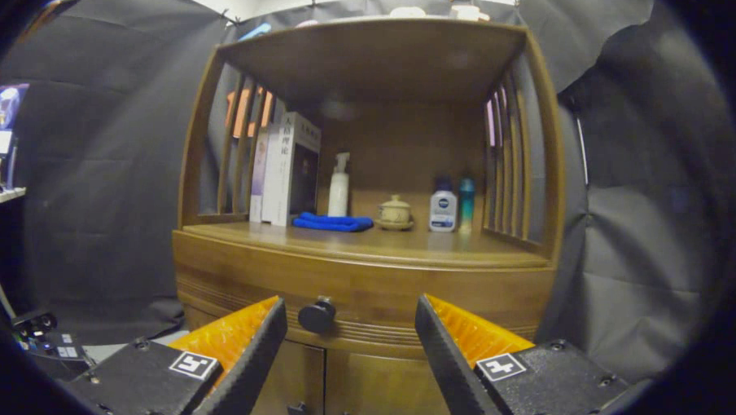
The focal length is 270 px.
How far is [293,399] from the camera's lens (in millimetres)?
338

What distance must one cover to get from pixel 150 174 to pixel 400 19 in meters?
1.186

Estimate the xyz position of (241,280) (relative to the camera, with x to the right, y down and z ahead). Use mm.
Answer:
(-173, 116, 326)

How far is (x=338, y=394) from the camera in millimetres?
319

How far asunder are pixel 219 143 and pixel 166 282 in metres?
0.845

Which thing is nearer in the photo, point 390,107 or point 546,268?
point 546,268

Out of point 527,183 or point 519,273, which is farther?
point 527,183

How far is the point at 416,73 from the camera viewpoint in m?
0.494

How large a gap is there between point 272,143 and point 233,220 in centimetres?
20.7

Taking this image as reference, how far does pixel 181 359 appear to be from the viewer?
0.198 ft

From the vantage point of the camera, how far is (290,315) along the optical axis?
0.313 m

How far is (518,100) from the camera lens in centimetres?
37.2

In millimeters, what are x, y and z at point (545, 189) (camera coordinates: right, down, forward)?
(235, -26, 295)

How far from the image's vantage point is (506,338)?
93 mm

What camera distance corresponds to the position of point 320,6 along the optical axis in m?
1.028

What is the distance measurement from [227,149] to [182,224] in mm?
197

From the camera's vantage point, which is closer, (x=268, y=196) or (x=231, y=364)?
(x=231, y=364)

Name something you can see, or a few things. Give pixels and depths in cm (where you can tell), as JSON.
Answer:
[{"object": "white spray bottle", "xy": [339, 185], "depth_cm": 62.9}, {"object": "countertop", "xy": [399, 246]}, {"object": "small lidded pot", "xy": [394, 213], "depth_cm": 58.5}, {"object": "dark round knob", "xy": [317, 316], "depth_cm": 27.0}]
